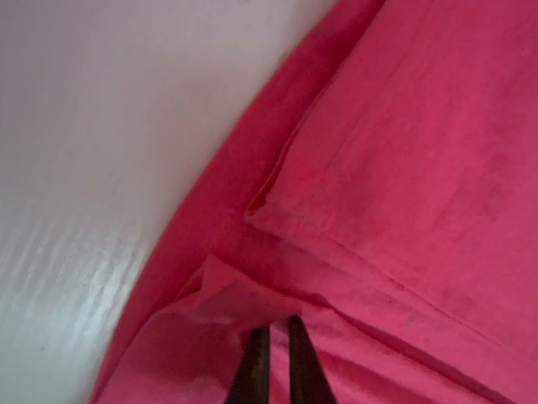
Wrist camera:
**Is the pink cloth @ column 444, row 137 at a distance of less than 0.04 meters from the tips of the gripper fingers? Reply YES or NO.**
NO

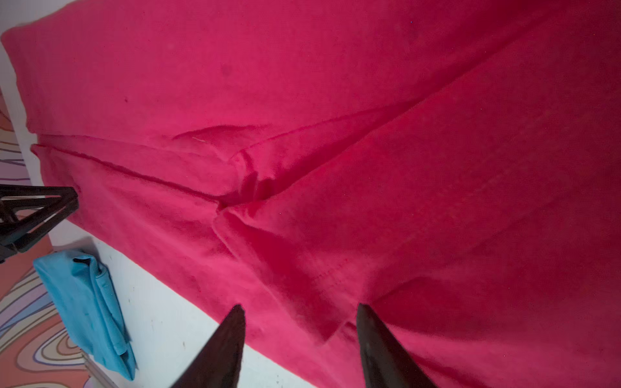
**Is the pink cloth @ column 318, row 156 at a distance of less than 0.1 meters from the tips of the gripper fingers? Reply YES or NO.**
YES

